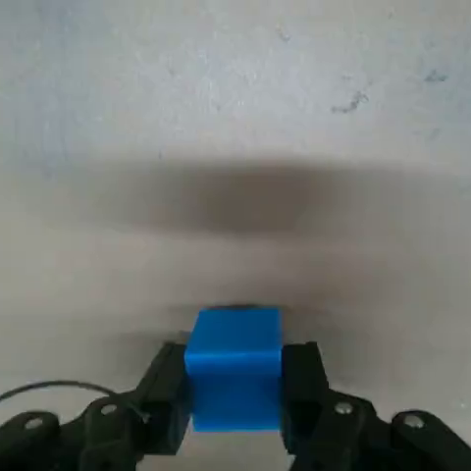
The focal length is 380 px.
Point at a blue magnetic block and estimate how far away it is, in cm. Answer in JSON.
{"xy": [235, 370], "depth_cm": 12.6}
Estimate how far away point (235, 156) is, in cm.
15.7
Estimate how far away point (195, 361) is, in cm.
12.6
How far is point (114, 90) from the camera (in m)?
0.150
